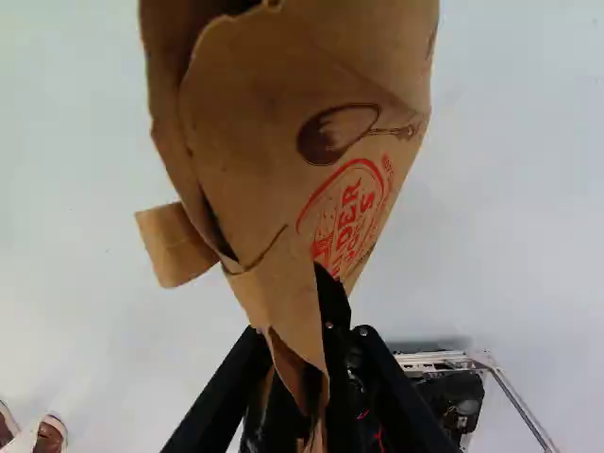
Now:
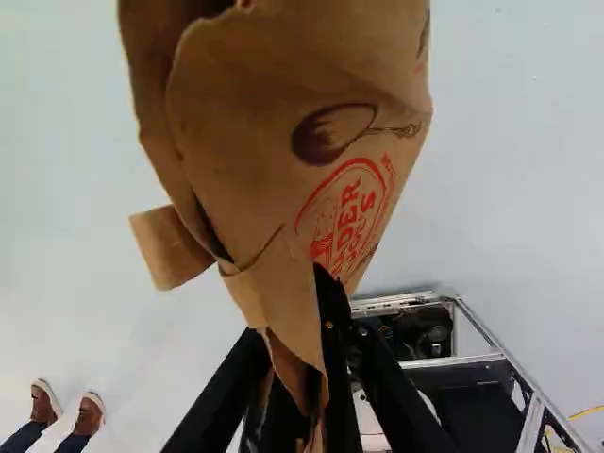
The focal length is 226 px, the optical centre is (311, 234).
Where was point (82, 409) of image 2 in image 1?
[40, 434]
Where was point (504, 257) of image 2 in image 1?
[545, 315]
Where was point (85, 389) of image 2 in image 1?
[45, 411]
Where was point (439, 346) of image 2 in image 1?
[465, 420]
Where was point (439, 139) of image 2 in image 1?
[498, 175]
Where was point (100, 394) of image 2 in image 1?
[62, 419]
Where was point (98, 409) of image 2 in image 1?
[59, 434]
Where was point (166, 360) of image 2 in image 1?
[136, 394]
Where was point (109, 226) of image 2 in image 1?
[66, 240]
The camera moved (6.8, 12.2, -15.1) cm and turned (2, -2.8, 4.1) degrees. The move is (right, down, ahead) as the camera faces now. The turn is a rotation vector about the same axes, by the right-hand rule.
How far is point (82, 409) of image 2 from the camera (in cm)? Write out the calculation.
Match in image 1: (40, 434)
Lens distortion: too large to triangulate
Estimated depth ≈ 108.5 cm
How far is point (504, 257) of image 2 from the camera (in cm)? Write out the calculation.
Match in image 1: (545, 315)
Lens distortion: too large to triangulate
Estimated depth ≈ 70.6 cm
